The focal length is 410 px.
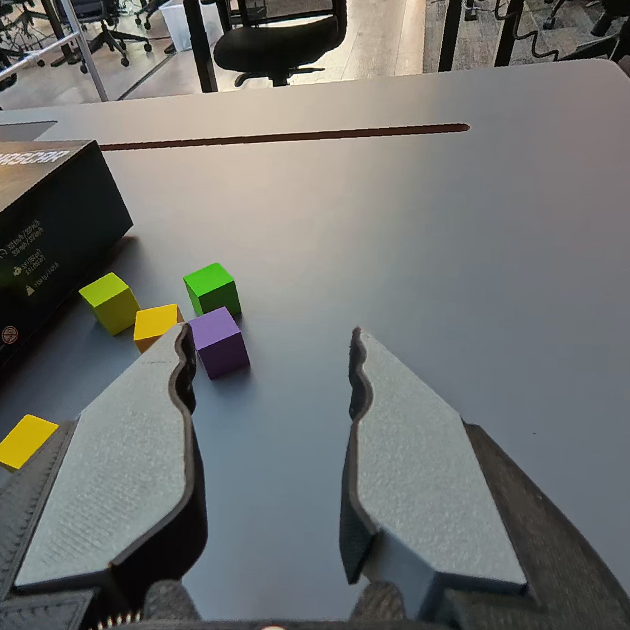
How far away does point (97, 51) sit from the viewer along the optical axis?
14.237 ft

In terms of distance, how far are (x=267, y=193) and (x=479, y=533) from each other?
0.354m

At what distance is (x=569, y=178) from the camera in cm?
35.7

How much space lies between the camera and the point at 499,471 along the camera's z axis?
8.1 cm

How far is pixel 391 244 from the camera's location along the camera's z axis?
12.26 inches

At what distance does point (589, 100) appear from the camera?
46.0cm

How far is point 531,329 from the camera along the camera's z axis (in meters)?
0.241

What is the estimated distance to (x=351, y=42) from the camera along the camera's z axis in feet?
11.609

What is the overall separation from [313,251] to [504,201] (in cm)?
14.9

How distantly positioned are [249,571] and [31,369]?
0.191m

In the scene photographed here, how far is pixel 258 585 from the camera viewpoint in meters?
0.147

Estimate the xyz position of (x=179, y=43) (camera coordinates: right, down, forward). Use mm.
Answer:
(-1242, -2360, 3926)

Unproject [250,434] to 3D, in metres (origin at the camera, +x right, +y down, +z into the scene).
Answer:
(-0.033, 0.061, 0.198)

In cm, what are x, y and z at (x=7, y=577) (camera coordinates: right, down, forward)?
(-4.6, 3.9, 5.2)

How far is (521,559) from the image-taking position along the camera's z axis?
2.51 inches
